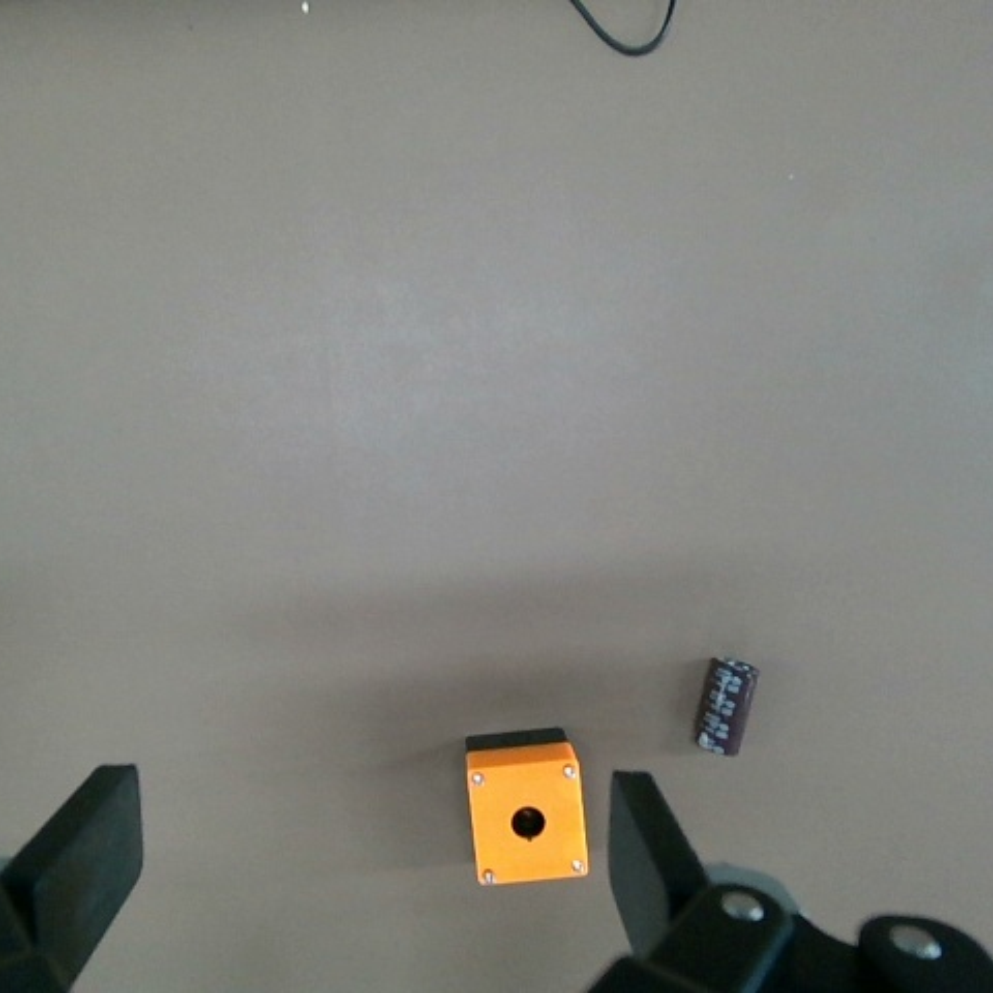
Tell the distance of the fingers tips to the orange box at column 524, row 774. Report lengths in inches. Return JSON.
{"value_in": 14.8}

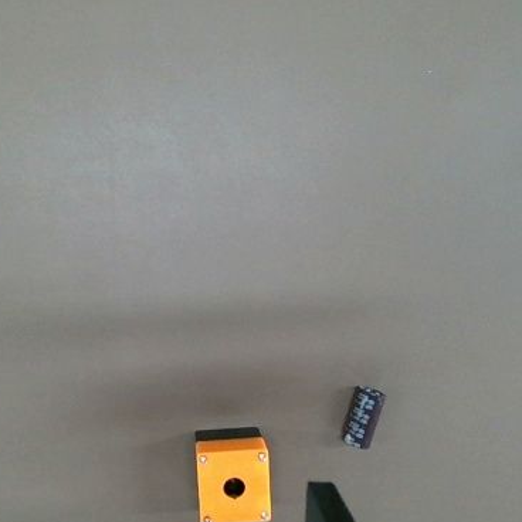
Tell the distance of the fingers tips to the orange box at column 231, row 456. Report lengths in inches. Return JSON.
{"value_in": 15.8}

